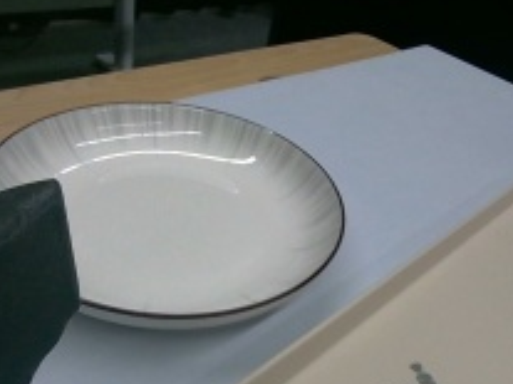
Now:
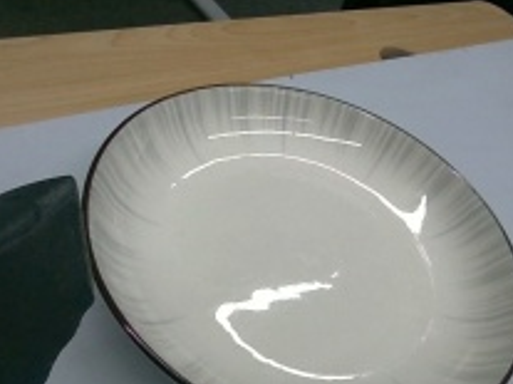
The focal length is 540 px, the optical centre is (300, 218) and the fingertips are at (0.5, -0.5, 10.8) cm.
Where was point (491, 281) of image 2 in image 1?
[323, 218]
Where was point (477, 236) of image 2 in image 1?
[314, 190]
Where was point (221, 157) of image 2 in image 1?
[100, 156]
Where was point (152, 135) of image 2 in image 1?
[37, 144]
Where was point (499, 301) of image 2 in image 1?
[326, 230]
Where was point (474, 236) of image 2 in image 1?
[313, 190]
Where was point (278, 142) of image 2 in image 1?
[150, 142]
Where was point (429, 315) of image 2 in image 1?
[277, 251]
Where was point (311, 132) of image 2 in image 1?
[177, 133]
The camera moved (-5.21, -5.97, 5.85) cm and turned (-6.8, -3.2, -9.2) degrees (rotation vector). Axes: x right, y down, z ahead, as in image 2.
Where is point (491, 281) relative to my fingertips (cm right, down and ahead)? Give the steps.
Match in image 1: (323, 218)
Lens distortion: small
Corrected for the turn = (323, 218) rotated by (6.8, 3.2, 9.2) degrees = (358, 160)
Parallax in x = 358 - 491 = -133 px
Pixels from centre = 358 - 300 = 58 px
Depth = (focal length * move right - pixels from centre * move ahead) / parallax = (540 * (-5.21) - 58 * 5.85) / (-133) = (-2813.4 - 339.3) / (-133) = -3152.7 / (-133) = 23.7 cm
Right of the camera = (x - centre x) * depth / focal length = (491 - 300) * 23.7 / 540 = 8.4 cm
Down from the camera = (y - centre y) * depth / focal length = (281 - 218) * 23.7 / 540 = 2.8 cm
From the fingertips = (right, down, depth) - fingertips = (8.4, 2.8, 23.7) - (0.5, -0.5, 10.8) = (7.9, 3.3, 12.9) cm
Would the fingertips close on that exact spot? no
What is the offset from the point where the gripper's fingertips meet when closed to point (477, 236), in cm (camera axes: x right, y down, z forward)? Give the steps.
Match in image 1: (314, 190)
Lens distortion: small
Corrected for the turn = (314, 190) rotated by (6.8, 3.2, 9.2) degrees = (354, 130)
Parallax in x = 354 - 477 = -123 px
Pixels from centre = 354 - 300 = 54 px
Depth = (focal length * move right - pixels from centre * move ahead) / parallax = (540 * (-5.21) - 54 * 5.85) / (-123) = (-2813.4 - 315.9) / (-123) = -3129.3 / (-123) = 25.4 cm
Right of the camera = (x - centre x) * depth / focal length = (477 - 300) * 25.4 / 540 = 8.3 cm
Down from the camera = (y - centre y) * depth / focal length = (236 - 218) * 25.4 / 540 = 0.8 cm
From the fingertips = (right, down, depth) - fingertips = (8.3, 0.8, 25.4) - (0.5, -0.5, 10.8) = (7.8, 1.3, 14.6) cm
Would the fingertips close on that exact spot? no
